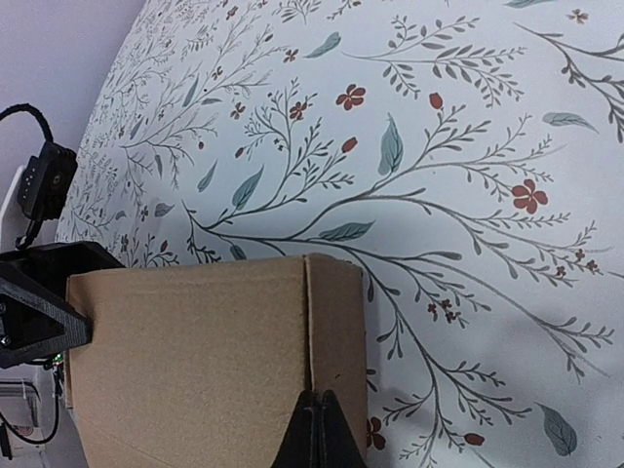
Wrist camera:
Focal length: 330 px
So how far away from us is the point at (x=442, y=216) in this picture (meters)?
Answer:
That's 0.133 m.
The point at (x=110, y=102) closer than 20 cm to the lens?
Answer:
no
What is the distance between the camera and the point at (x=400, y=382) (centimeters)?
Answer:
Its depth is about 12.9 cm.
